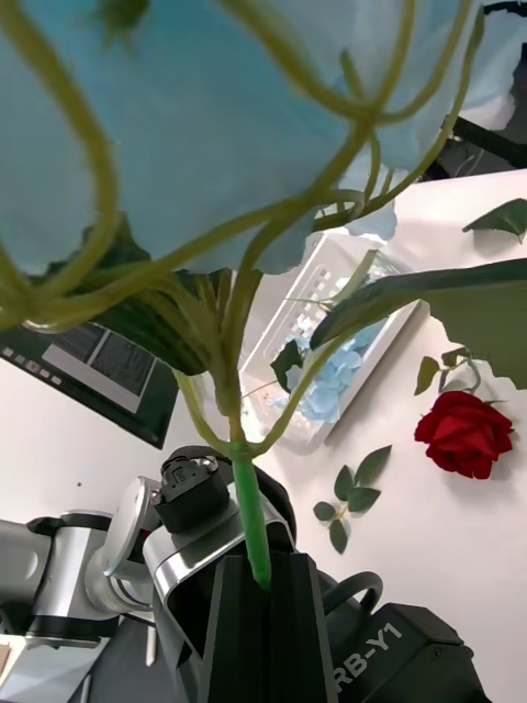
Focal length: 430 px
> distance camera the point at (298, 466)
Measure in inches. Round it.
Around 30 inches
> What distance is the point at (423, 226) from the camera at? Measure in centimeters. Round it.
Around 79 centimeters
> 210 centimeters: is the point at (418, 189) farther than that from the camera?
No
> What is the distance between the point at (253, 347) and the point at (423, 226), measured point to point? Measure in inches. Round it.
Around 16 inches
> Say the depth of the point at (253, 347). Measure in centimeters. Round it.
Around 95 centimeters
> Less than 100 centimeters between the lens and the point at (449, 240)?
Yes
